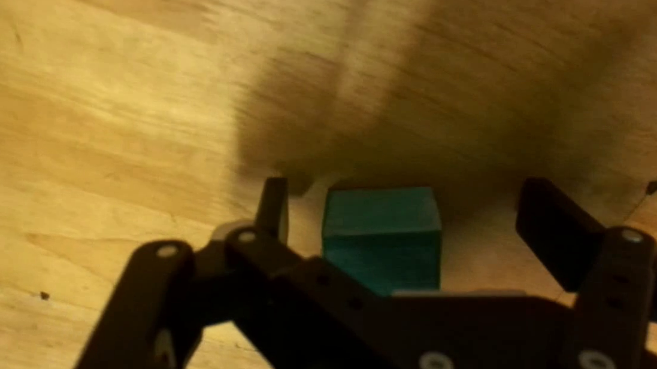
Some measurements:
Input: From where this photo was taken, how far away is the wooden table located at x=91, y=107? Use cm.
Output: Maybe 16.1 centimetres.
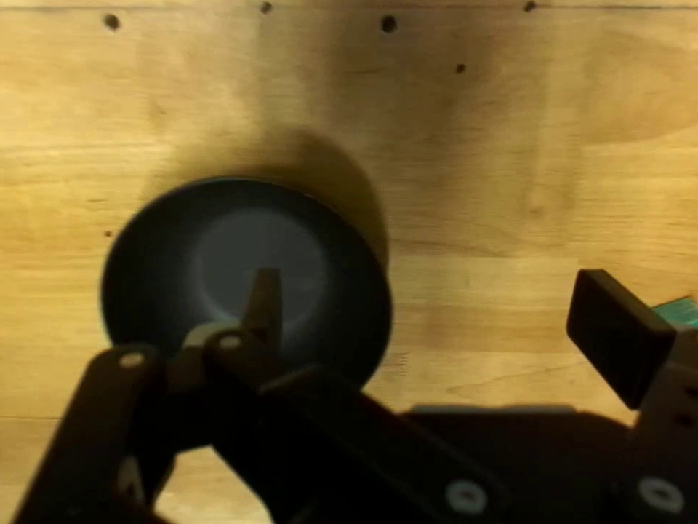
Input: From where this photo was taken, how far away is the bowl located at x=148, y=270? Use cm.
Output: Maybe 34.4 centimetres.
